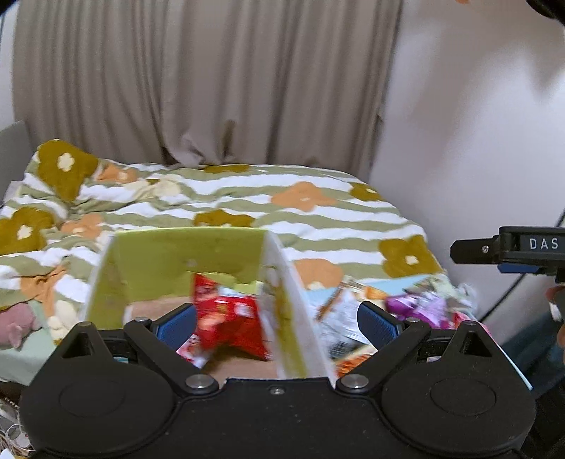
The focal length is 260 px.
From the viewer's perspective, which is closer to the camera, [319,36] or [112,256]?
[112,256]

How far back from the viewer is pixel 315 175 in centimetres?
131.3

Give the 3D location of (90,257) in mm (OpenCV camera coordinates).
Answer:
(-531, 31, 608)

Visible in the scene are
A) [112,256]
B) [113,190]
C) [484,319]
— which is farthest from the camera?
[113,190]

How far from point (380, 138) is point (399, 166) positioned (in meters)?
0.253

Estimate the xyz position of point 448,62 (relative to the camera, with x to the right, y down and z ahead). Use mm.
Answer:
(807, -869, 811)

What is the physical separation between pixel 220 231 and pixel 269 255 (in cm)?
8.3

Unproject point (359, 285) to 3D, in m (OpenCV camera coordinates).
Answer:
(0.138, 0.066, 0.427)

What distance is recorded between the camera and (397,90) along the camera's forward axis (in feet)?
3.941

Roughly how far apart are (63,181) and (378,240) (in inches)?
50.95

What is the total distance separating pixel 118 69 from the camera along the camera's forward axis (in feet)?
2.936

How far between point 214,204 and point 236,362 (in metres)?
0.772

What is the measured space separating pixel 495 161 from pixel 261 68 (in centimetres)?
116.0

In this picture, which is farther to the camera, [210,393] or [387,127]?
[387,127]

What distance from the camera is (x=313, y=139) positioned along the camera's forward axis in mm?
1429

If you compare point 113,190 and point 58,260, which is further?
point 113,190

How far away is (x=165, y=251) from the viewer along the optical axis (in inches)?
14.51

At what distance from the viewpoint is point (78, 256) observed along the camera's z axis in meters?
0.596

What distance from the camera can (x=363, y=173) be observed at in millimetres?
1591

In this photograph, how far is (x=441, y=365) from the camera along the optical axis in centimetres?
6.0

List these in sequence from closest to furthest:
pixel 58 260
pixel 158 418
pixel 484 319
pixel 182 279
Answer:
pixel 158 418 → pixel 182 279 → pixel 58 260 → pixel 484 319

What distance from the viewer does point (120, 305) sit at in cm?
33.5

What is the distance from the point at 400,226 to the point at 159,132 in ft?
4.160
